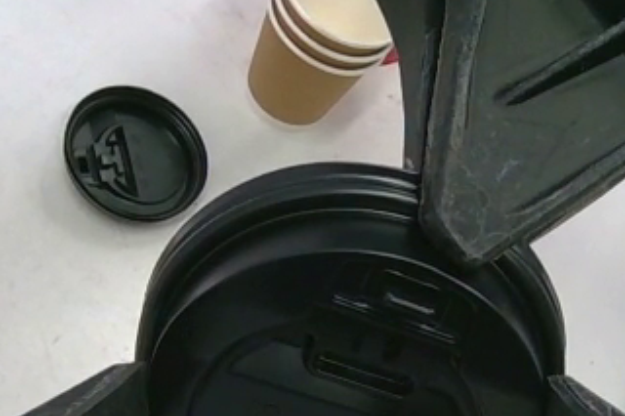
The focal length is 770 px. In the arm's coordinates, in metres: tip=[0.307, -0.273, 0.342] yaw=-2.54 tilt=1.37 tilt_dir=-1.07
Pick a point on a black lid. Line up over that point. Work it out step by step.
Black lid: at (133, 153)
Where the gripper would land: (341, 388)
Offset right in the picture ≈ -0.023 m
Offset up in the picture ≈ 0.256 m
Picture right, in the arm's axes = (cos(yaw), sin(yaw)) = (cos(-2.54), sin(-2.54)) = (-0.824, -0.566)
Picture up, in the arm's axes = (-sin(yaw), cos(yaw)) = (0.566, -0.824)
Move = offset right · picture right + offset up · picture up = -0.023 · (-0.824, -0.566) + 0.256 · (0.566, -0.824) = (0.164, -0.198) m
Goal = tip + move = (0.307, -0.273) + (0.164, -0.198) = (0.471, -0.471) m
Length of the move = √(0.164² + (-0.198)²) = 0.257 m
Lined up before the move (within 0.02 m)? 0.257 ≥ 0.02, so no
